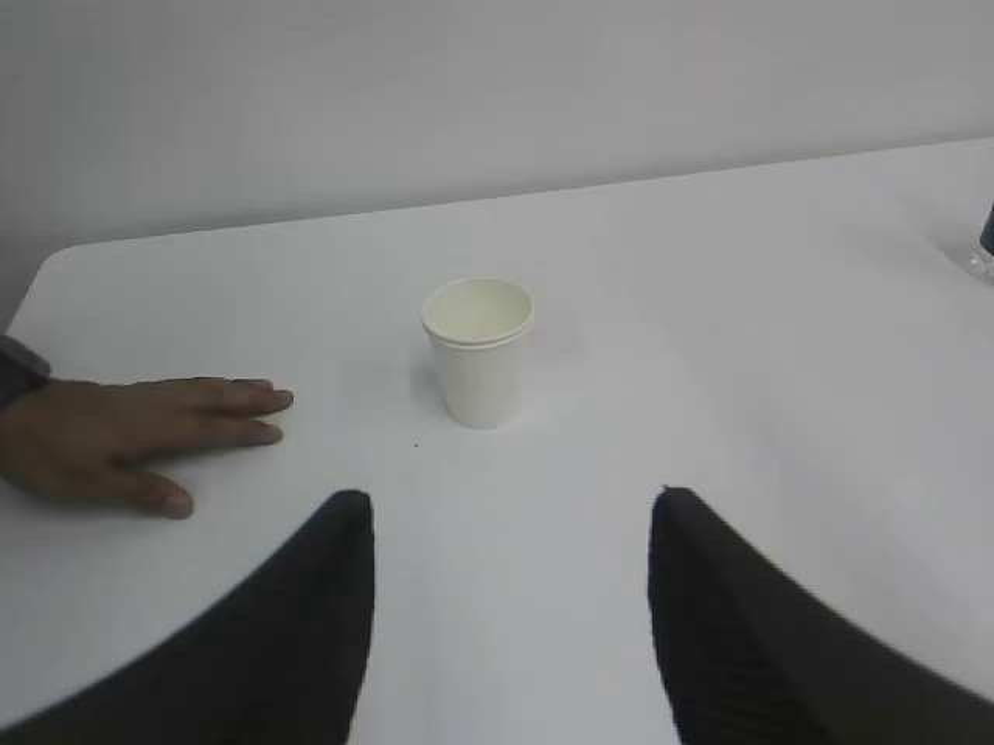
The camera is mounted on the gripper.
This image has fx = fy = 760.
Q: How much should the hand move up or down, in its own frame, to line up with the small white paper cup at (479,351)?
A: For the arm to point straight at the small white paper cup at (479,351), its up/down shift in the end effector's frame is 10.3 cm down.
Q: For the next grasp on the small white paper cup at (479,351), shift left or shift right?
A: Relative to the end effector, the small white paper cup at (479,351) falls on the left.
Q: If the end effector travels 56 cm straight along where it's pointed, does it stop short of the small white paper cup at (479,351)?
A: No
